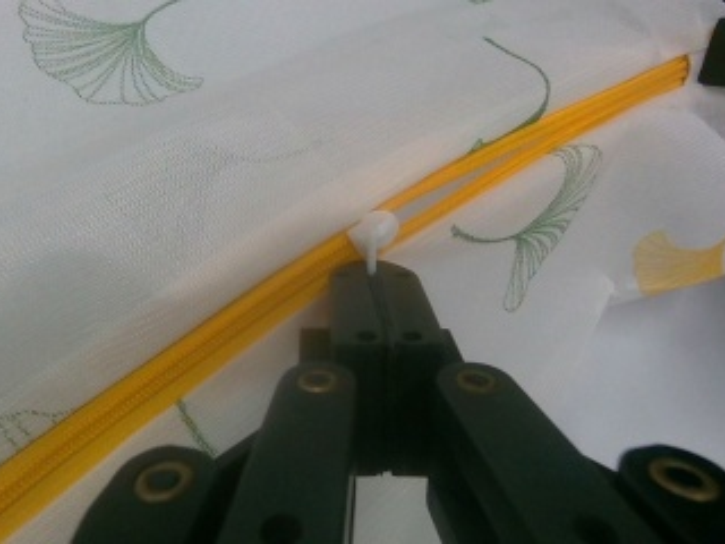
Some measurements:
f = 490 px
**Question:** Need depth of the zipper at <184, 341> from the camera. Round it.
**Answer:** The depth is 10 centimeters.

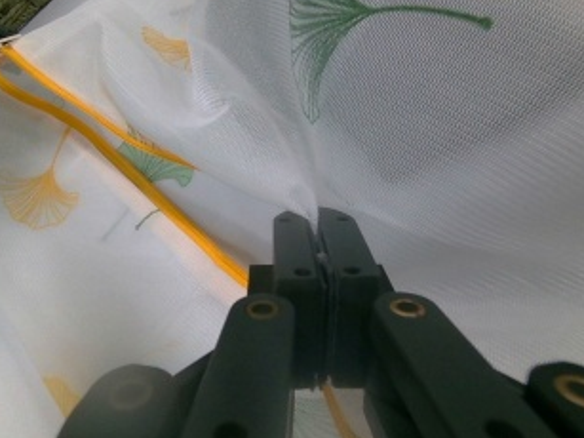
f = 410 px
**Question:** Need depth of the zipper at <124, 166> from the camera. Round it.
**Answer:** The depth is 20 centimeters.

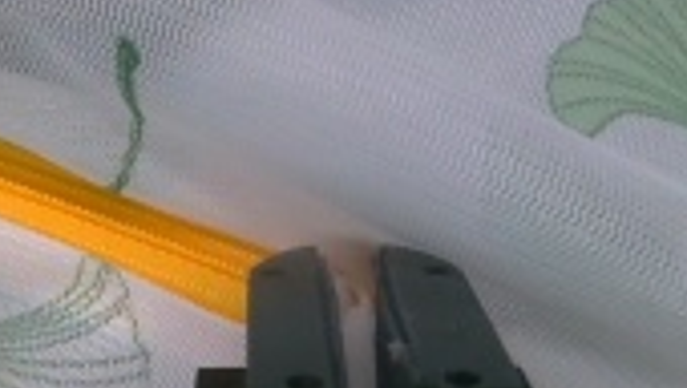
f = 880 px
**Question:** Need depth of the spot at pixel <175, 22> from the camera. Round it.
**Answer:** The depth is 12 centimeters.

